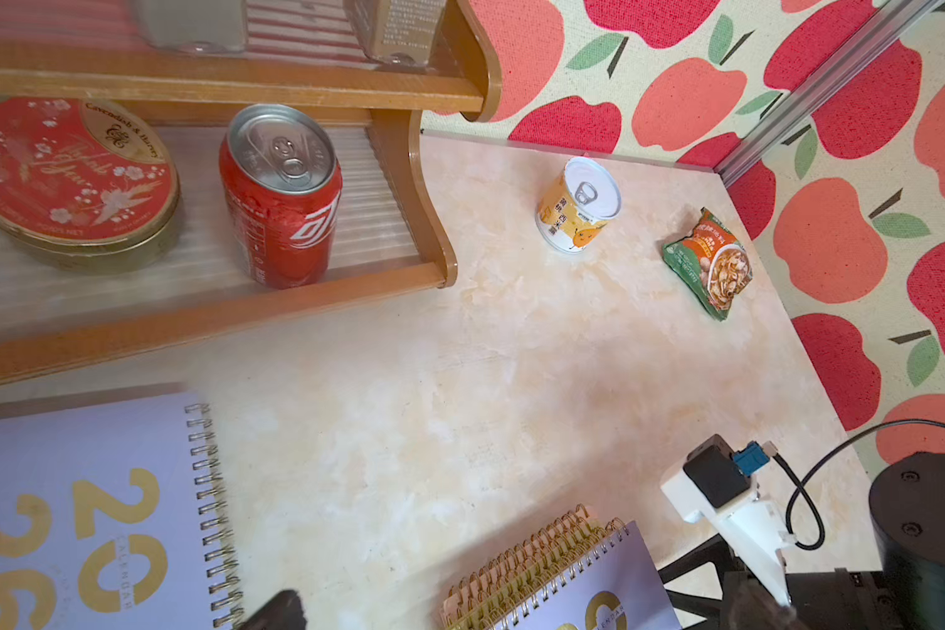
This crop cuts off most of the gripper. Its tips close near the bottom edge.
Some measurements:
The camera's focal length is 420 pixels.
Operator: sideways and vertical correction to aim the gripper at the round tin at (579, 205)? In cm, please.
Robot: right by 7.0 centimeters / up by 3.3 centimeters
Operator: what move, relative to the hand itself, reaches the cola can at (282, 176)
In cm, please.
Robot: left by 12.5 centimeters / up by 7.2 centimeters / forward by 18.9 centimeters
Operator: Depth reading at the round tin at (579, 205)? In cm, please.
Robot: 43.2 centimeters
